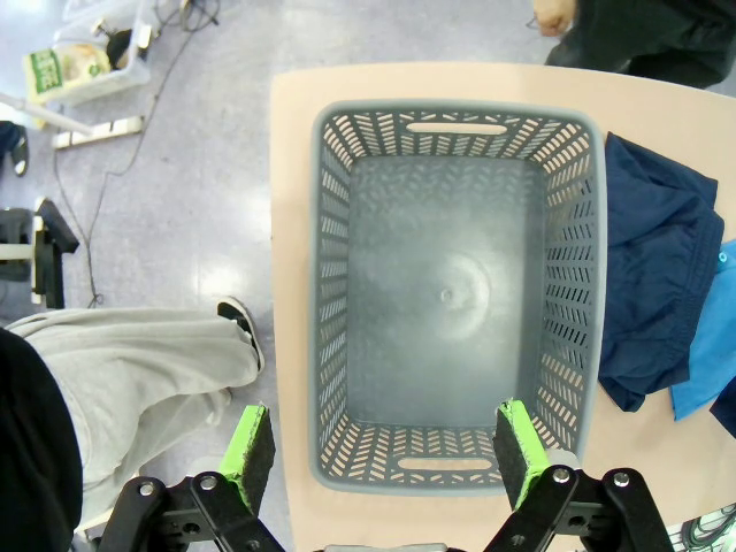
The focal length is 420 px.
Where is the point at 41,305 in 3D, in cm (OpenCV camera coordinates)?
(-139.6, 11.9, 140.1)

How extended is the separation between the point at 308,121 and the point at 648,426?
0.526 meters

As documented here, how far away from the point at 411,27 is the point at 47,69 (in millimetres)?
1435

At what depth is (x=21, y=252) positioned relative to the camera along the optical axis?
4.192ft

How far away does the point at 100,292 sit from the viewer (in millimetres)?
1378

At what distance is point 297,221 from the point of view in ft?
1.403

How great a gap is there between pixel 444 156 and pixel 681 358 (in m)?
0.323

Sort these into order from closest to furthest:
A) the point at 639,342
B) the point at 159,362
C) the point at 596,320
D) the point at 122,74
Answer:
the point at 596,320 → the point at 639,342 → the point at 159,362 → the point at 122,74

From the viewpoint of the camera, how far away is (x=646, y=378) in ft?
1.192

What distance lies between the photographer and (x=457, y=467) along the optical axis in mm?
421

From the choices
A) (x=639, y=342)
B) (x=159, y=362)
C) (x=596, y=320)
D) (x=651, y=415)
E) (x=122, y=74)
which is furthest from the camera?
(x=122, y=74)

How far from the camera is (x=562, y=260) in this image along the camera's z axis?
352mm

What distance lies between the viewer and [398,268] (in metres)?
0.411

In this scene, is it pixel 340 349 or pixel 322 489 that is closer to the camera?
pixel 340 349

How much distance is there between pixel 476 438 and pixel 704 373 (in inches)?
11.49

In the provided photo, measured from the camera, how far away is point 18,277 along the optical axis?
136.8 cm

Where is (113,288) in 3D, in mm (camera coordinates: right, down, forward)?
(-956, 40, 1370)

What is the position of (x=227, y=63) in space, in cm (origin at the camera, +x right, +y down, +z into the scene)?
(-49.9, -75.9, 129.3)

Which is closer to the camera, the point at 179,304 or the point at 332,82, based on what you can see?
the point at 332,82

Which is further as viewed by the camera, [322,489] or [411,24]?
[411,24]

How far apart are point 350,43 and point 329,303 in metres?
1.202

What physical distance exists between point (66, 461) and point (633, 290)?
0.668 m

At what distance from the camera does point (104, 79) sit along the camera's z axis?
1226mm
